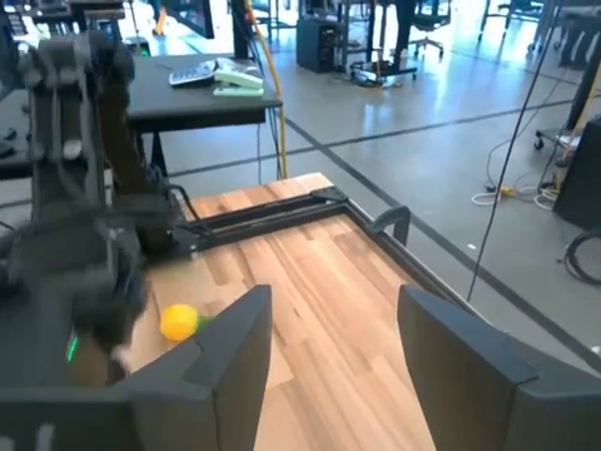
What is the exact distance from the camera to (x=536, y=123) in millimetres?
3603

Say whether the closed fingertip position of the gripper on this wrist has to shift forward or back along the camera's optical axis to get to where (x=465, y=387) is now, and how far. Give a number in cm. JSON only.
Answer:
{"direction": "back", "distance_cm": 3.7}

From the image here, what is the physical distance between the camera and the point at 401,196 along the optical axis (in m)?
2.587

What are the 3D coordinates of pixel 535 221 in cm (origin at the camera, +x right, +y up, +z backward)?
(136.2, 2.5, -233.1)

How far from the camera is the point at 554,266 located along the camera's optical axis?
200.1cm

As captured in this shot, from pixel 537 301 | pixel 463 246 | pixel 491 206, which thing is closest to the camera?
pixel 537 301

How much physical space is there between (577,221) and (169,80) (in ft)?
7.457

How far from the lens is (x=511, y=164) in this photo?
2967 mm

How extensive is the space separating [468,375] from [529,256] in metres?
2.308

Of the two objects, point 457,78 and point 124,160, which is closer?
point 124,160

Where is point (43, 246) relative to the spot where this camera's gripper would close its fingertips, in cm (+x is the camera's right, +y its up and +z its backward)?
(-17.1, 0.6, -14.1)

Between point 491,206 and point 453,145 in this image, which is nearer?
point 491,206

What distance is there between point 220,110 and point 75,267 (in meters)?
0.754

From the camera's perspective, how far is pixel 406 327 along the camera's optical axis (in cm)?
9.9

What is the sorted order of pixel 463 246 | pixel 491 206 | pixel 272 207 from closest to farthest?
pixel 272 207 < pixel 463 246 < pixel 491 206

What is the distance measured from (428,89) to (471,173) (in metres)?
2.020

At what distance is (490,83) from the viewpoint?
15.183ft

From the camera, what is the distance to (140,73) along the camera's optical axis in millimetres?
1149

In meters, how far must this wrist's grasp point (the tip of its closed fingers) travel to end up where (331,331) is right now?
0.481

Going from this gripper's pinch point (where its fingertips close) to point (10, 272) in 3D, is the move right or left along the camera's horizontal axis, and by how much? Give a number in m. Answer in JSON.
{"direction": "left", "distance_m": 0.136}

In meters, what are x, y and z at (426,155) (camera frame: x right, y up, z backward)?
(0.961, 0.530, -3.092)

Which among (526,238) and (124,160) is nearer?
(124,160)

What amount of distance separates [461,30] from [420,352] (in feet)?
21.876

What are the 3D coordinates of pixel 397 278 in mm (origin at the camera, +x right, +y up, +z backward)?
(159, -87, -663)

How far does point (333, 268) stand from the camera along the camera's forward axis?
26.89 inches

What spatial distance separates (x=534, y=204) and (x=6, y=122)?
2.641 meters

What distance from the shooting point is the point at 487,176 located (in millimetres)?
2817
